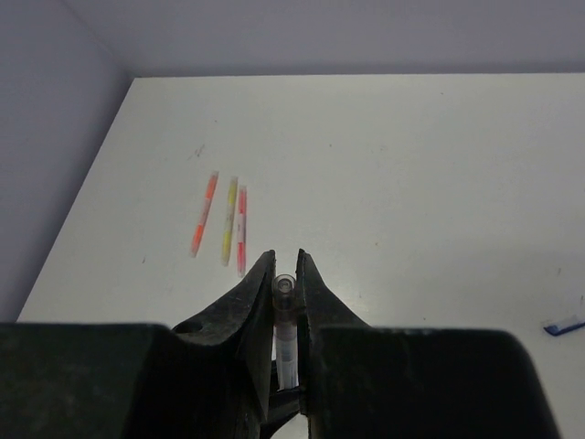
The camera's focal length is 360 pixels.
How much farther away does pixel (165, 146) sit than pixel (268, 222)?
Answer: Depth difference is 126 mm.
How far does pixel (236, 405) lie from the point of view of this shot?
Answer: Somewhere near 61 mm.
distance from camera to pixel (284, 156)?
Answer: Depth: 594 mm.
How far is pixel (209, 300) located from pixel (218, 82)?
Answer: They're about 428 mm apart.
